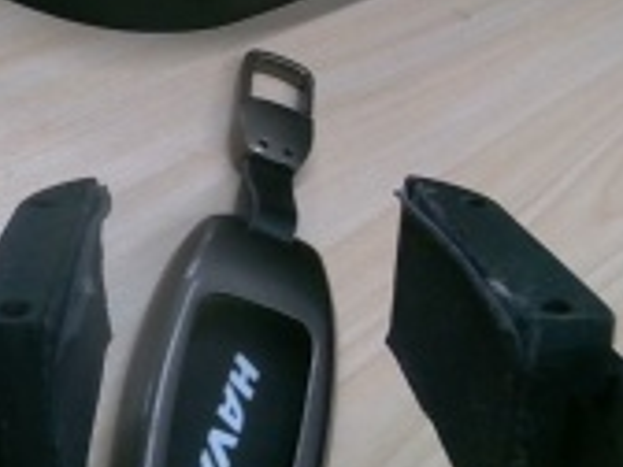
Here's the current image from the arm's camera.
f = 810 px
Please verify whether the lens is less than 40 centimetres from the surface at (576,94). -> yes
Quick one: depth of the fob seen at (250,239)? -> 17.3 centimetres from the camera.
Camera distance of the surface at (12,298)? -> It's about 7.4 centimetres away.
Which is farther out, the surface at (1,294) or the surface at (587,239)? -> The surface at (587,239) sits farther back.
